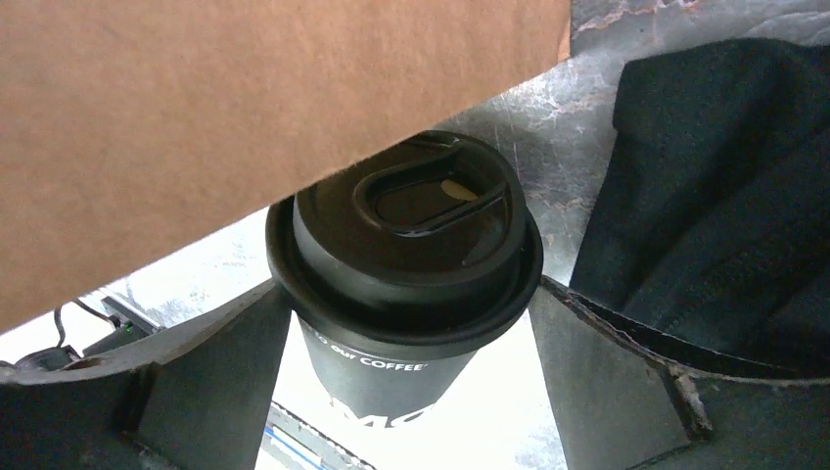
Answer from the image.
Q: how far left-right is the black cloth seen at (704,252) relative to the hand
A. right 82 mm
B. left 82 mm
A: A
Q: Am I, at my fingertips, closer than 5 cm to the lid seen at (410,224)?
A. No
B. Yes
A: B
